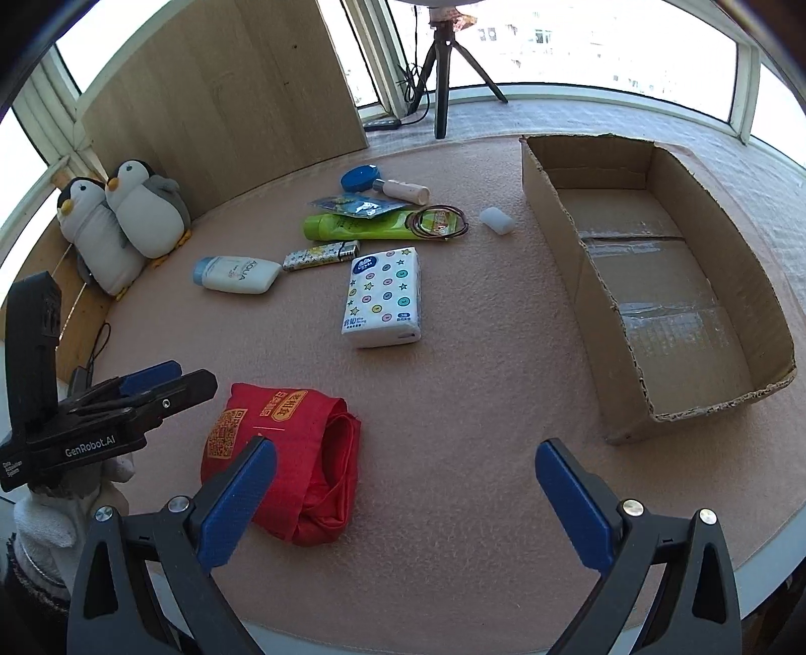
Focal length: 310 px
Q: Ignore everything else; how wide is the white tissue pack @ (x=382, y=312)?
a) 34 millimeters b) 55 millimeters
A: b)
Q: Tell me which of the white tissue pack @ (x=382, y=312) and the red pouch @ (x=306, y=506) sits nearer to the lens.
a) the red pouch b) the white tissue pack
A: a)
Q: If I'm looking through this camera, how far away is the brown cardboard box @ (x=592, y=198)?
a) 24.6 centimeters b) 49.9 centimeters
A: a)
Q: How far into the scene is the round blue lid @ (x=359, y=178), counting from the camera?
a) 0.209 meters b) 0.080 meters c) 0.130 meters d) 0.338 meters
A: d)
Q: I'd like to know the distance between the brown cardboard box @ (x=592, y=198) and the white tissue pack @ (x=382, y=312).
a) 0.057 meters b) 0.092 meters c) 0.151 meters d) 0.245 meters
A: d)
